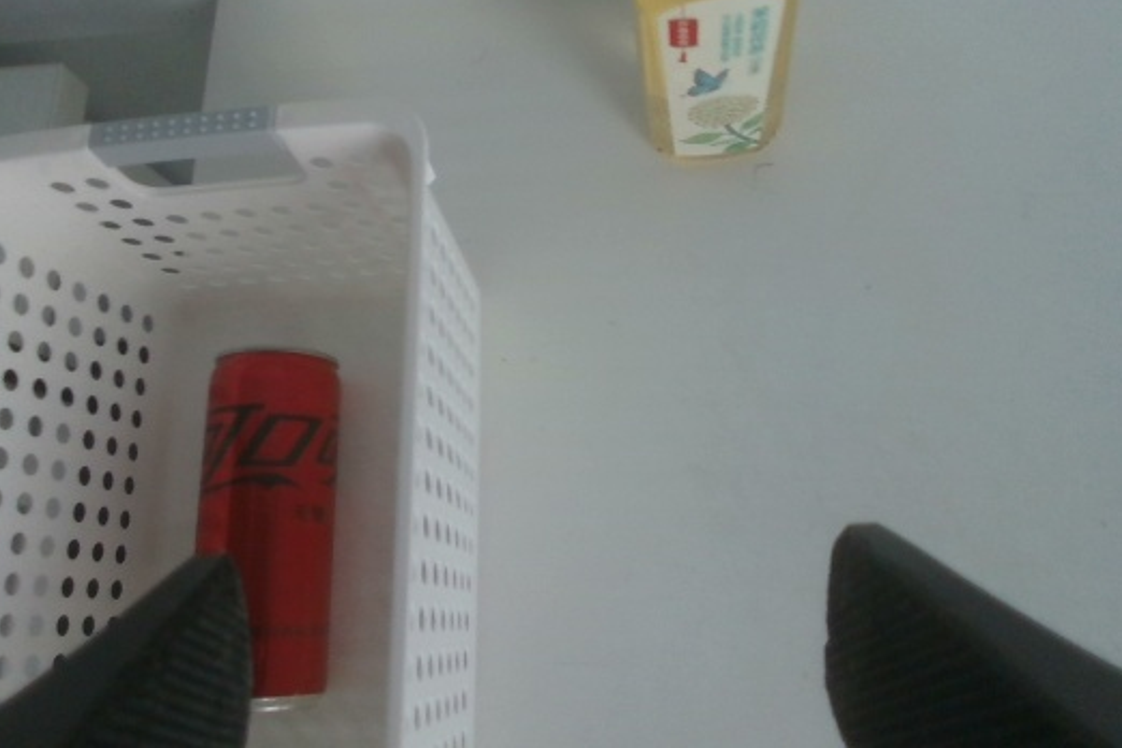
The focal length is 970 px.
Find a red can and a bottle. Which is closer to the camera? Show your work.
Red can: at (265, 523), depth ≈ 38.8 cm
Bottle: at (718, 18), depth ≈ 33.1 cm
Depths: 33.1 < 38.8
Closer: bottle
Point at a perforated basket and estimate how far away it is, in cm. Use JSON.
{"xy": [112, 278], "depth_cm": 43.2}
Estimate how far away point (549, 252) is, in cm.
45.3
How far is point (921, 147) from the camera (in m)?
0.428
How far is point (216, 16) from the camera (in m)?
0.542
